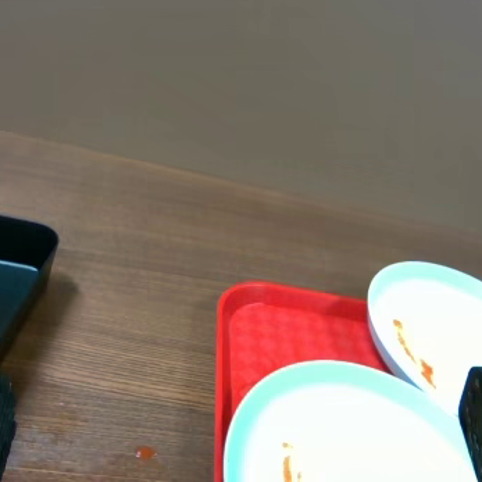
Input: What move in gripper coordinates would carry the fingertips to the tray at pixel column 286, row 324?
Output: Right: 4.2 centimetres, then down: 16.6 centimetres, then forward: 24.1 centimetres
